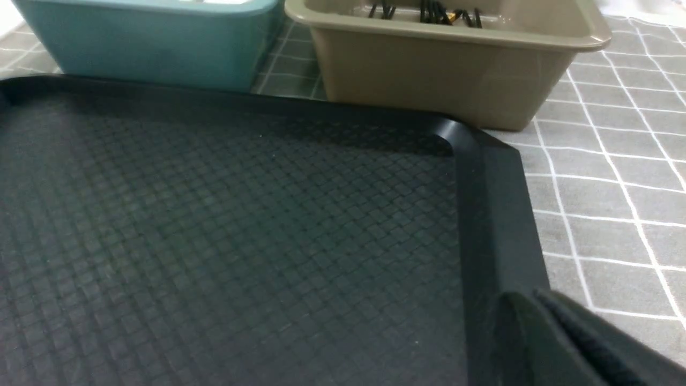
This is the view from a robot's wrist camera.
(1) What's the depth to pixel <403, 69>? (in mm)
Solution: Roughly 356 millimeters from the viewpoint.
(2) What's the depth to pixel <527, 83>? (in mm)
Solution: Roughly 353 millimeters from the viewpoint.
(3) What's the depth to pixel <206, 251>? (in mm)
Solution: Roughly 283 millimeters from the viewpoint.
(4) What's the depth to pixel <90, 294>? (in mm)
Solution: Roughly 258 millimeters from the viewpoint.
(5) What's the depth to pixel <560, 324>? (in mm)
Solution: Roughly 93 millimeters from the viewpoint.
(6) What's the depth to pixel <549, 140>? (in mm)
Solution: Roughly 385 millimeters from the viewpoint.
